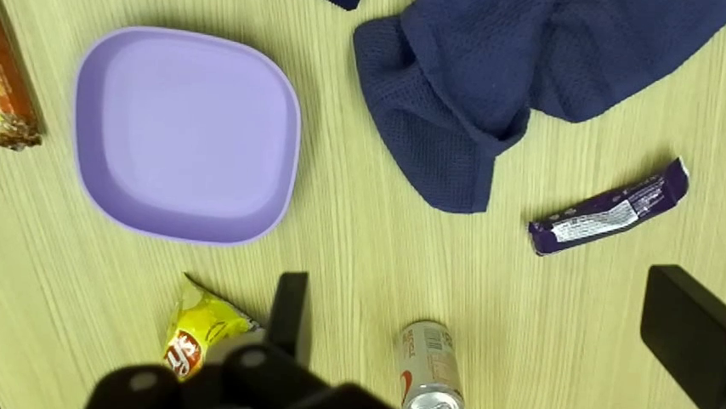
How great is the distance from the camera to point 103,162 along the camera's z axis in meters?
0.547

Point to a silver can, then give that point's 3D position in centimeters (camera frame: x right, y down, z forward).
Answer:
(431, 373), at (6.2, 15.3, 55.5)

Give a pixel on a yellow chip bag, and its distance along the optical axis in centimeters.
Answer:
[197,331], 58.2 centimeters

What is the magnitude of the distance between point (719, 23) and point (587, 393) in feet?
1.298

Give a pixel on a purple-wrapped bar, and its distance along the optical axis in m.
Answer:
[609,209], 0.557 m

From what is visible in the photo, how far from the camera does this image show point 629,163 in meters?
0.558

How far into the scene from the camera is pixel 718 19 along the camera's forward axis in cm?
49.8

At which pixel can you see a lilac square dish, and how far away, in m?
[190,233], 0.568 m

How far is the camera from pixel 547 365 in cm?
65.8

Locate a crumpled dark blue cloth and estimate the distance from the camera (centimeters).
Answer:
[492,50], 46.3 centimeters

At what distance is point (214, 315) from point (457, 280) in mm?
239

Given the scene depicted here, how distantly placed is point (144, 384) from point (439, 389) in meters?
0.469

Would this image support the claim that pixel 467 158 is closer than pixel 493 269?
Yes

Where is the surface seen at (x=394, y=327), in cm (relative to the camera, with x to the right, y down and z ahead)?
(3.2, 12.7, 63.5)

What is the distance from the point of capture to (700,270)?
609mm

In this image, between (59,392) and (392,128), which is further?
(59,392)

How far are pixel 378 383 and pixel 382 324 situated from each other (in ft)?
0.257

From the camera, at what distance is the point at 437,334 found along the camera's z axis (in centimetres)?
60.8

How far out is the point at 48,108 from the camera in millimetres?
531

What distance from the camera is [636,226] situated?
0.588 metres

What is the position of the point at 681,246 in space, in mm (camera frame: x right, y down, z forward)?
(306, 40, 597)
